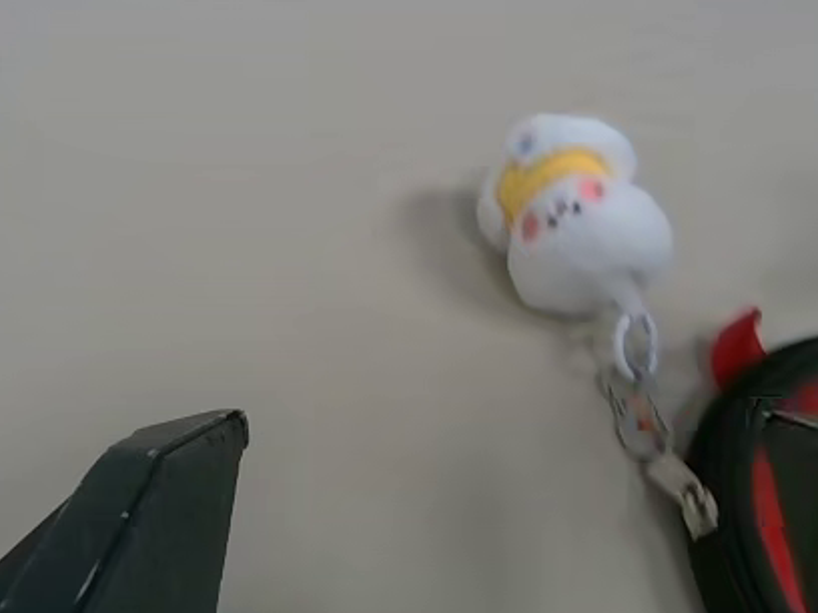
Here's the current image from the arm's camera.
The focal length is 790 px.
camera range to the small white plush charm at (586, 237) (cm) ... 21.9
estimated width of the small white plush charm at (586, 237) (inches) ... 2.2
